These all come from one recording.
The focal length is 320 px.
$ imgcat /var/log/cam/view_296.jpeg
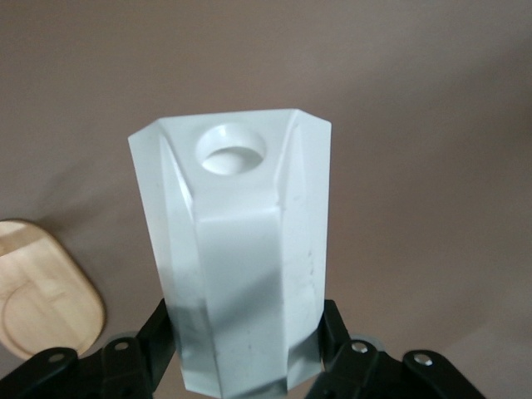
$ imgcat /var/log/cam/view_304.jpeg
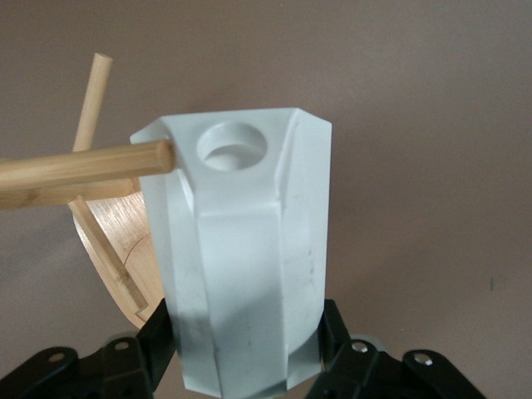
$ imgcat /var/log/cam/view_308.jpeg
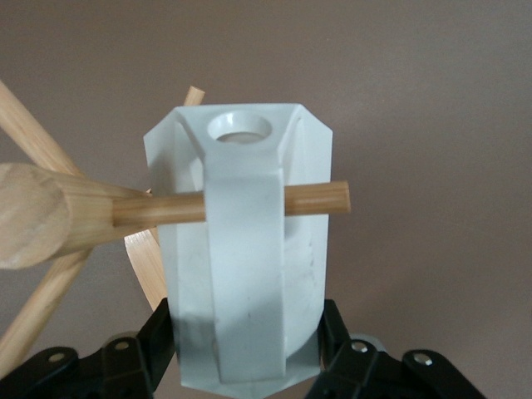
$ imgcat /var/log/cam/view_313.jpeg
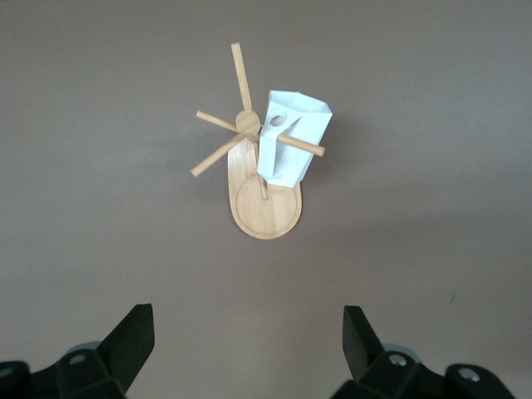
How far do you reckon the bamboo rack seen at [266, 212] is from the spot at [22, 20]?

~58.8 cm

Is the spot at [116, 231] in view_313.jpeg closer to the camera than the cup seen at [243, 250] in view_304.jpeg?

No

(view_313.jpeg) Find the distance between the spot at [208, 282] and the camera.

~65.8 cm

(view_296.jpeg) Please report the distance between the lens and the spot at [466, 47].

~48.7 cm

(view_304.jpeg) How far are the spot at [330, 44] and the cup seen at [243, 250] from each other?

~36.6 cm

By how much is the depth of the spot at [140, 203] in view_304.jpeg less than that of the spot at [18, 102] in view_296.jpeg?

5.5 cm

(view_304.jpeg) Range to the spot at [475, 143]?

~43.3 cm

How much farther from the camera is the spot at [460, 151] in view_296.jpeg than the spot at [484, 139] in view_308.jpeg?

7.8 cm

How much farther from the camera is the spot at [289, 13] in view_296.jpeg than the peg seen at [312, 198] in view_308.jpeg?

34.2 cm

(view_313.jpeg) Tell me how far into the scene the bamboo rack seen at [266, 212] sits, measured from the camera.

~62.8 cm

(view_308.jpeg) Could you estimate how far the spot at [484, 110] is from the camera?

~43.5 cm

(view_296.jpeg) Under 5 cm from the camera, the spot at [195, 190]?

No

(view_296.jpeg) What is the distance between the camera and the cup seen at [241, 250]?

~10.4 cm

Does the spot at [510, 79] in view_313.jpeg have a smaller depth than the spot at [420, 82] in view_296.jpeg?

No

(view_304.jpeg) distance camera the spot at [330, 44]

~39.2 cm

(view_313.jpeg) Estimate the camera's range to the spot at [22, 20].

~60.8 cm

